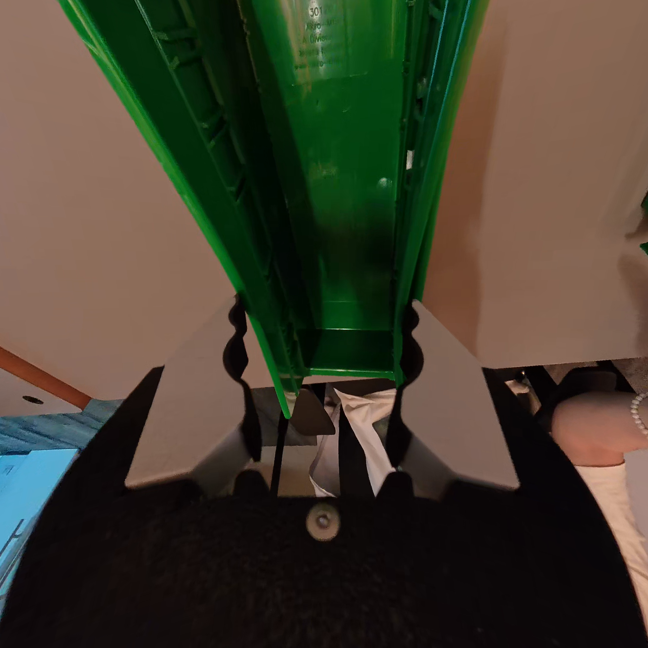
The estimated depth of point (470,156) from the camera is 21.4 cm.
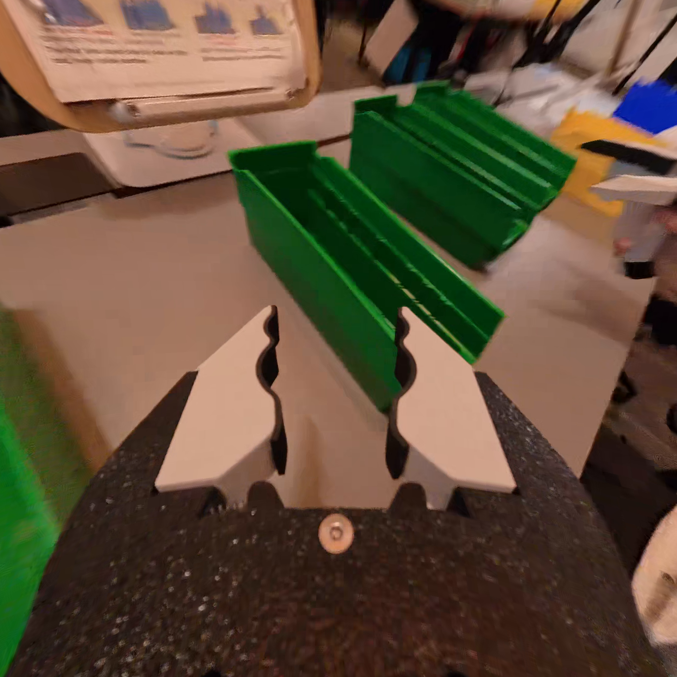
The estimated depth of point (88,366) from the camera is 24.3 cm.
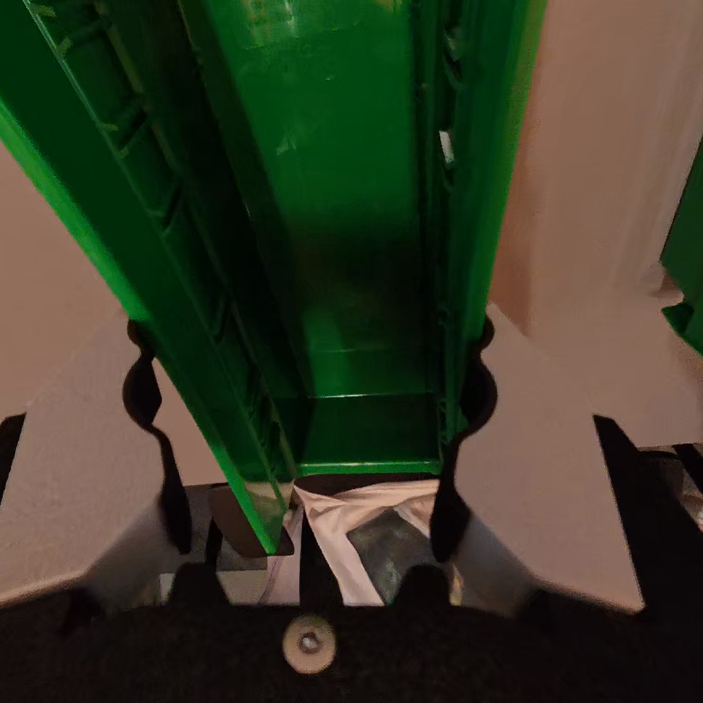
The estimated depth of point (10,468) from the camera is 7.1 cm.
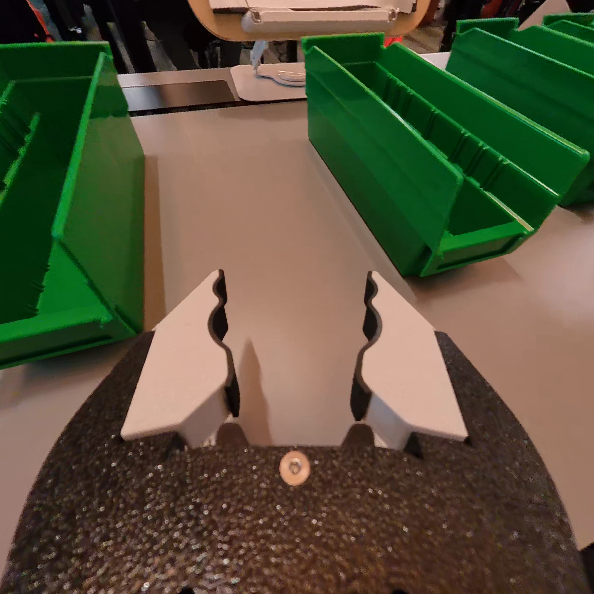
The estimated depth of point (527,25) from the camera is 220.8 cm.
